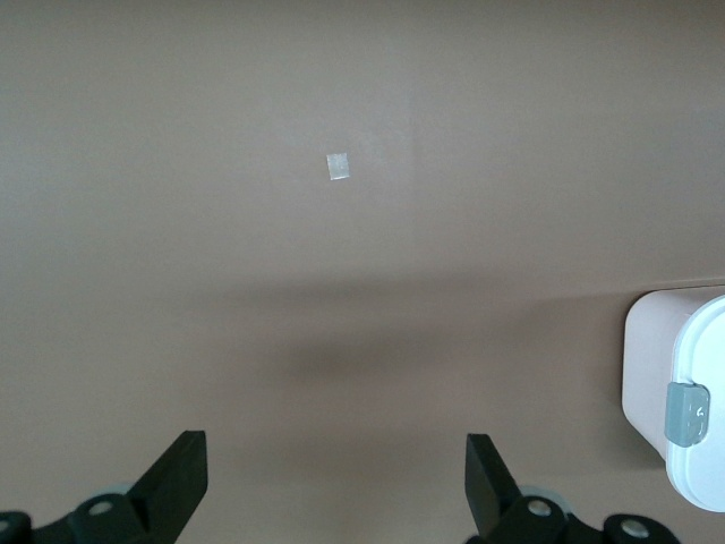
* **pixel <306, 232> distance to camera (mm):** 547
* **pixel <337, 64> camera distance (mm):** 509
* **depth reading for pixel <556, 479> (mm):** 620
* **pixel <141, 422> distance from viewpoint (mm):** 594
* **straight-line distance pixel <337, 64> to pixel <556, 479> (mm):** 628
